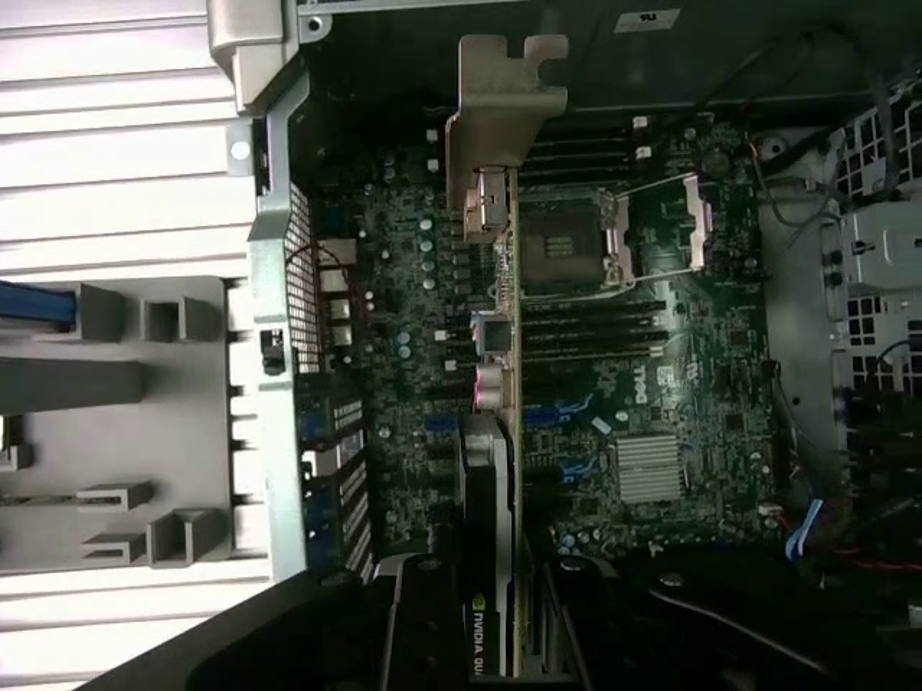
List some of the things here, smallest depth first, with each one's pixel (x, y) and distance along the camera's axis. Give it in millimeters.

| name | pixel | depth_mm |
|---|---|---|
| blue plastic part | [323, 546] | 280 |
| blue plastic part | [311, 425] | 282 |
| blue plastic part | [320, 506] | 283 |
| blue plastic part | [795, 542] | 300 |
| blue plastic part | [25, 303] | 331 |
| blue plastic part | [572, 472] | 388 |
| silver heat sink | [649, 468] | 388 |
| blue plastic part | [535, 418] | 390 |
| blue plastic part | [434, 423] | 391 |
| green motherboard | [647, 390] | 394 |

